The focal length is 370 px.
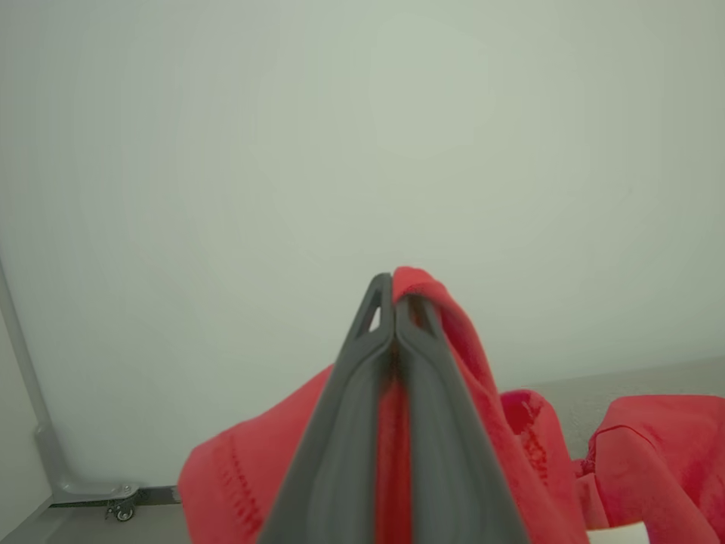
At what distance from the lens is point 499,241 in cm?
77.5

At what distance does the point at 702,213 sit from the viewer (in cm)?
71.7

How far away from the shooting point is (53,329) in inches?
36.22

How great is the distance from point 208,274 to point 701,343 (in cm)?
111.4

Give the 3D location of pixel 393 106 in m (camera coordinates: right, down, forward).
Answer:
(0.060, -0.322, 0.748)

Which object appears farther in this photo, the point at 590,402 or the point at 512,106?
the point at 512,106

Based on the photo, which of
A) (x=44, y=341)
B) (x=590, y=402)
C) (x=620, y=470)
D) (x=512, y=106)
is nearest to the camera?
(x=620, y=470)

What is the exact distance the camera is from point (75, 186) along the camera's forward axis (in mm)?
842

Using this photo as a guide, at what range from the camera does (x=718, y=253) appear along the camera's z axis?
0.727 meters

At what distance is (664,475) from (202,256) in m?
0.860

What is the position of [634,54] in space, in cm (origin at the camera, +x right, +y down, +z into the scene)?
(50.0, -40.1, 67.6)

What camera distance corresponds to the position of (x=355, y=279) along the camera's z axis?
82.4 cm

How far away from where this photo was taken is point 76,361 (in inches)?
36.50

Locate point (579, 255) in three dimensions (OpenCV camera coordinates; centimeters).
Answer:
(45.4, -3.5, 76.2)

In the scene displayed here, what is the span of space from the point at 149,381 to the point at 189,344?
155mm

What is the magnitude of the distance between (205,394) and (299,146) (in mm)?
631

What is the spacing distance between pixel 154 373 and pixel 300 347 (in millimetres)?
380

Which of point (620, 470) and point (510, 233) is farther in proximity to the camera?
point (510, 233)

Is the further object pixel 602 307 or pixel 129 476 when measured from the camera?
pixel 129 476

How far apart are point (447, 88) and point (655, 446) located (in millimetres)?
670

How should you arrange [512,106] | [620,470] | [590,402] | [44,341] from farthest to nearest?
[44,341], [512,106], [590,402], [620,470]

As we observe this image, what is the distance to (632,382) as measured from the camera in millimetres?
495

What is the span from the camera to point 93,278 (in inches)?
35.00
